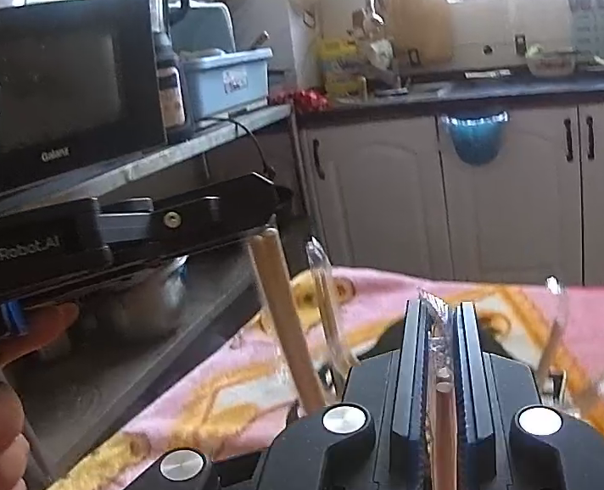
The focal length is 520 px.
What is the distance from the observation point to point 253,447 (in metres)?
0.47

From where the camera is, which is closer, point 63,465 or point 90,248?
point 90,248

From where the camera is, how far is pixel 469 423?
8.1 cm

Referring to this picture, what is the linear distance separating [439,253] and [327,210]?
1.243 ft

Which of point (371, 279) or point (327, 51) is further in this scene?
point (327, 51)

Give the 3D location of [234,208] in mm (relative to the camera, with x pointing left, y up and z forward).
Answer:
(23, 12, 177)

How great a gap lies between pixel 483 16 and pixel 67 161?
64.89 inches

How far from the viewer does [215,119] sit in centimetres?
122.3

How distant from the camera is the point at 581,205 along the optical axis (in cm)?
135.9

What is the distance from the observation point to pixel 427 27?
181.7cm

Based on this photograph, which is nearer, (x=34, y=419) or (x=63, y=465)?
(x=63, y=465)

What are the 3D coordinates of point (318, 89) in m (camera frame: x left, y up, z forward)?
(-0.052, 0.606, 1.988)

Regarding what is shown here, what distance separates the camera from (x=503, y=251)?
1.51 meters

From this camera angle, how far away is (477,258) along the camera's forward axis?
5.076 ft

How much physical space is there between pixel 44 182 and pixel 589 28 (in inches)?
71.91

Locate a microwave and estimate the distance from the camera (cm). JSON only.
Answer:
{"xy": [63, 91], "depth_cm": 70.4}

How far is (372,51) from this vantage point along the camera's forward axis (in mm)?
1701

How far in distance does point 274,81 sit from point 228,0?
0.44 meters
